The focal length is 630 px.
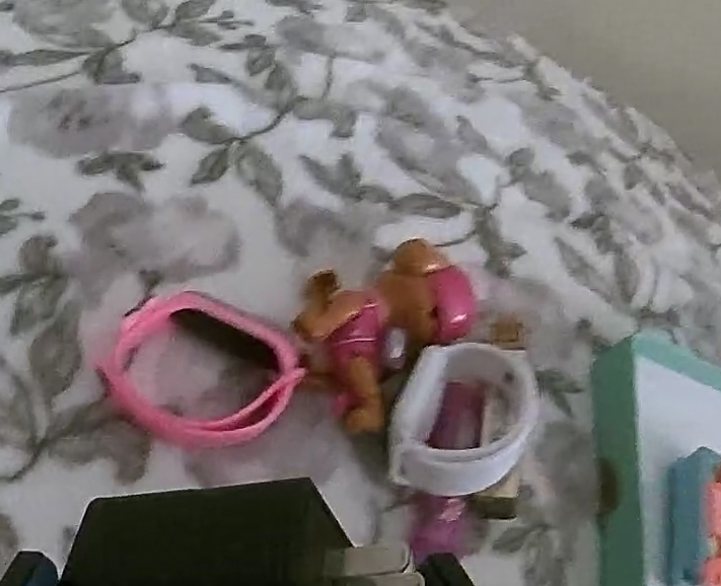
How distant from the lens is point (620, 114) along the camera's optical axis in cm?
47.1

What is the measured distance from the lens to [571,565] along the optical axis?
0.232 metres

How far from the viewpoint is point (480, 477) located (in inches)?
7.93

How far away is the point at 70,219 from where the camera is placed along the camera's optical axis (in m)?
0.229

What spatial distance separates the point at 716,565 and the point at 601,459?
0.255 ft

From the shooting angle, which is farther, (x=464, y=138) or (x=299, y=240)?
(x=464, y=138)

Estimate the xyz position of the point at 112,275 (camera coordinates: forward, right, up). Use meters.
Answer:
(0.222, -0.093, 0.008)

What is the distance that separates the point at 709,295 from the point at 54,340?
0.379m

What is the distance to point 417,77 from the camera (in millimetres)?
373

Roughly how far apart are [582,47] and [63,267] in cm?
47.5

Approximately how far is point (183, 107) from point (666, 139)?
413 mm

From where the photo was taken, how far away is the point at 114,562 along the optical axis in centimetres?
10.1

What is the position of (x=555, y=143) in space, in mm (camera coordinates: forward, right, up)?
(394, 131, 101)

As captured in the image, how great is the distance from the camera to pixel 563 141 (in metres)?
0.401

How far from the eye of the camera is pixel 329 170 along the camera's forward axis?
0.297 m

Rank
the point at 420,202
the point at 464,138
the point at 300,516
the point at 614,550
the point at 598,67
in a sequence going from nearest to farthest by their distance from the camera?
the point at 300,516 < the point at 614,550 < the point at 420,202 < the point at 464,138 < the point at 598,67

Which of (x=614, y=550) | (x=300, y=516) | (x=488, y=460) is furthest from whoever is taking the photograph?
(x=614, y=550)

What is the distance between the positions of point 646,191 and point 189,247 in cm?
33.2

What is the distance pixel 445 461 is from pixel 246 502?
3.98 inches

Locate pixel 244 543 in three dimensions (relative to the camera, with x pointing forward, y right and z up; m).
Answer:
(0.101, -0.020, -0.044)

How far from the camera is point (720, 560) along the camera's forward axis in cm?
23.7

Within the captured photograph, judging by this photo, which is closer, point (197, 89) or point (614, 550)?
point (614, 550)
